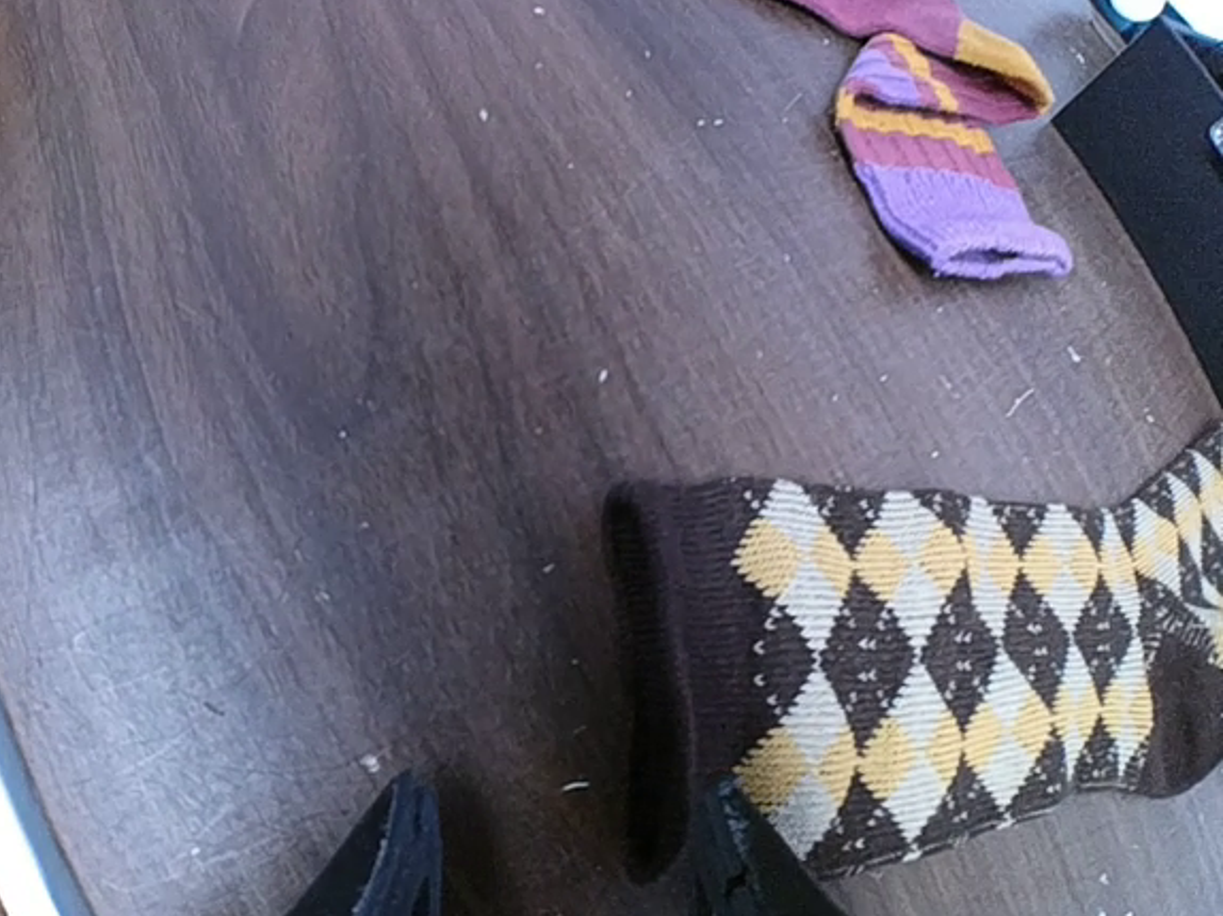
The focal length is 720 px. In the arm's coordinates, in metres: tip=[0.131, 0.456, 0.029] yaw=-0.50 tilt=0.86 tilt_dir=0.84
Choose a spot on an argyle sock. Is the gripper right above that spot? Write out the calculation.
Argyle sock: at (921, 665)
Going straight down, the gripper lands at: (536, 797)
Error right in the image ~ 0.078 m
Error up in the image ~ 0.018 m
Image right, in the arm's axes = (cos(yaw), sin(yaw)) = (cos(-0.50), sin(-0.50)) = (0.878, -0.479)
Image up, in the arm's axes = (-sin(yaw), cos(yaw)) = (0.479, 0.878)
Move = error right * image right + error up * image up = 0.078 * (0.878, -0.479) + 0.018 * (0.479, 0.878) = (0.077, -0.022) m
Goal = tip + move = (0.131, 0.456) + (0.077, -0.022) = (0.208, 0.434) m
Length of the move = sqrt(0.077**2 + (-0.022)**2) = 0.080 m
Lined up (within 0.02 m)? 0.080 >= 0.02, so no
